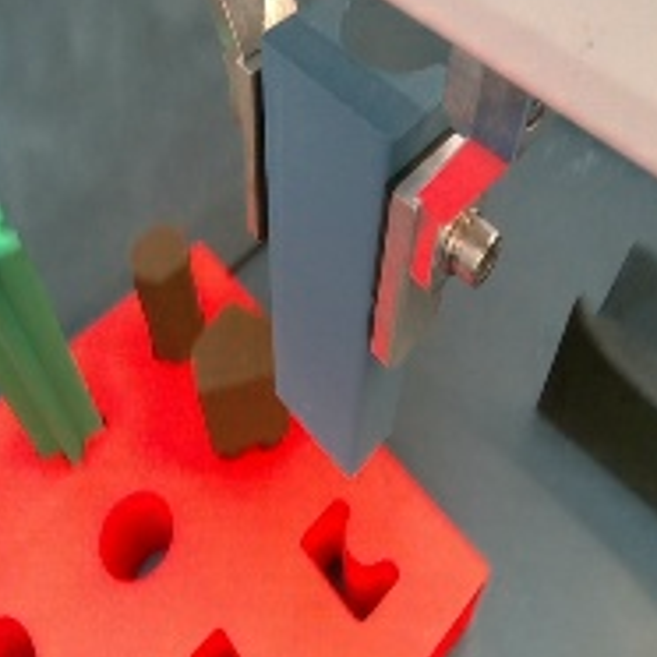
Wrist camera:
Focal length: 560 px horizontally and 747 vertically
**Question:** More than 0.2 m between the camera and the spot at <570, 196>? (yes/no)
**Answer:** Yes.

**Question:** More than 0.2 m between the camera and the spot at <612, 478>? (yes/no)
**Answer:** Yes.

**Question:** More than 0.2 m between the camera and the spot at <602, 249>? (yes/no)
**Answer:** Yes.

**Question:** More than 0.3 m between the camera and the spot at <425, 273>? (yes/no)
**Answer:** No.

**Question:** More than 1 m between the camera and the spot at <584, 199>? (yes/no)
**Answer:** No.

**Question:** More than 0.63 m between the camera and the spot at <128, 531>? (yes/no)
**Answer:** No.

